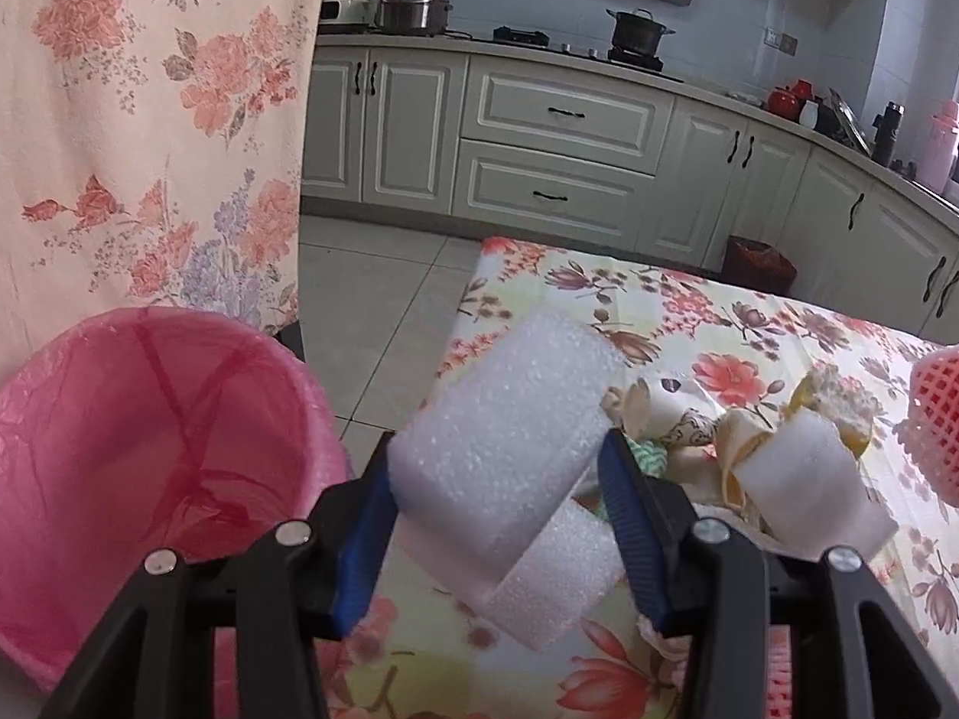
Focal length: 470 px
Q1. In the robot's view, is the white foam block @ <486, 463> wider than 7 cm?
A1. no

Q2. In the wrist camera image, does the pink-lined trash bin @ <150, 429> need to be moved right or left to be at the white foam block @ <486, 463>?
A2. right

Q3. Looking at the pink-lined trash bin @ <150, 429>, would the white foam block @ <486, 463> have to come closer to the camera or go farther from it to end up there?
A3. farther

